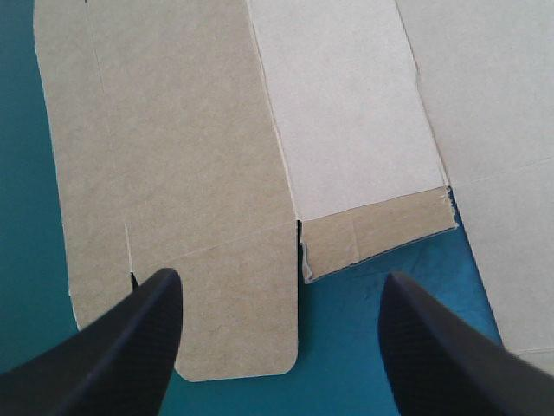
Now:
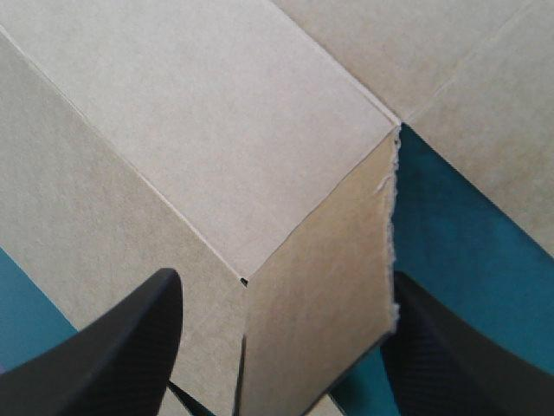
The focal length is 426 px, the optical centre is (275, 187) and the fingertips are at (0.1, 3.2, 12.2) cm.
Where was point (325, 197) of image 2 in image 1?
[383, 201]
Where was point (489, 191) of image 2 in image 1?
[473, 242]
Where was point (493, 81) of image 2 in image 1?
[505, 188]
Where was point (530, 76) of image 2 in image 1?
[522, 195]
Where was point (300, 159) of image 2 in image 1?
[382, 173]
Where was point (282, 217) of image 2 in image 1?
[350, 198]
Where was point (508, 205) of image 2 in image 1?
[477, 254]
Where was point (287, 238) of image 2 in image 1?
[344, 212]
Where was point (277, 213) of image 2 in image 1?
[348, 194]
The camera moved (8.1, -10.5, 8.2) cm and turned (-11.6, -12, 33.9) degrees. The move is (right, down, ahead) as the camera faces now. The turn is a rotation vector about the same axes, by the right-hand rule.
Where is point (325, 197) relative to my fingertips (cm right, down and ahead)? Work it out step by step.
Same point in image 1: (383, 201)
Lens distortion: small
Without the rotation = (383, 201) rotated by (11.6, 12, -33.9) degrees = (446, 19)
Parallax in y = 19 - 197 = -178 px
Pixels from centre = 19 - 187 = -168 px
Depth = (focal length * move down - pixels from centre * move ahead) / parallax = (426 * (-10.5) - (-168) * 8.2) / (-178) = (-4473 - (-1377.6)) / (-178) = -3095.4 / (-178) = 17.4 cm
Right of the camera = (x - centre x) * depth / focal length = (325 - 275) * 17.4 / 426 = 2.0 cm
Down from the camera = (y - centre y) * depth / focal length = (197 - 187) * 17.4 / 426 = 0.4 cm
From the fingertips = (right, down, depth) - fingertips = (2.0, 0.4, 17.4) - (0.1, 3.2, 12.2) = (1.9, -2.8, 5.2) cm
Between the fingers? no
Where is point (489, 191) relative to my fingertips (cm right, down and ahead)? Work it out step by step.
Same point in image 1: (473, 242)
Lens distortion: small
Without the rotation = (473, 242) rotated by (11.6, 12, -33.9) degrees = (566, -6)
Parallax in y = -6 - 191 = -197 px
Pixels from centre = -6 - 187 = -193 px
Depth = (focal length * move down - pixels from centre * move ahead) / parallax = (426 * (-10.5) - (-193) * 8.2) / (-197) = (-4473 - (-1582.6)) / (-197) = -2890.4 / (-197) = 14.7 cm
Right of the camera = (x - centre x) * depth / focal length = (489 - 275) * 14.7 / 426 = 7.4 cm
Down from the camera = (y - centre y) * depth / focal length = (191 - 187) * 14.7 / 426 = 0.1 cm
From the fingertips = (right, down, depth) - fingertips = (7.4, 0.1, 14.7) - (0.1, 3.2, 12.2) = (7.3, -3.1, 2.5) cm
Between the fingers? no
